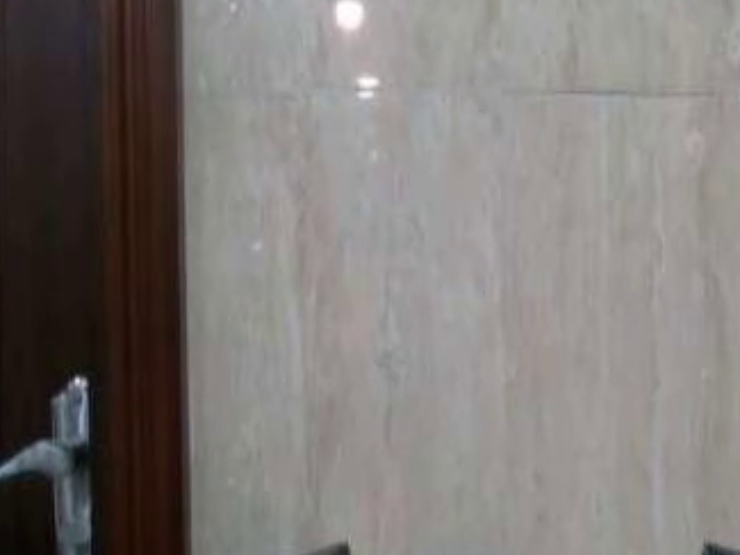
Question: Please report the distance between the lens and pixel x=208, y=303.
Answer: 590 mm

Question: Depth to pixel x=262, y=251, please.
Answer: 590 mm

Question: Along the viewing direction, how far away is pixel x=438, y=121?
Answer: 588 mm

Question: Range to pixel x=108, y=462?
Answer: 580 mm

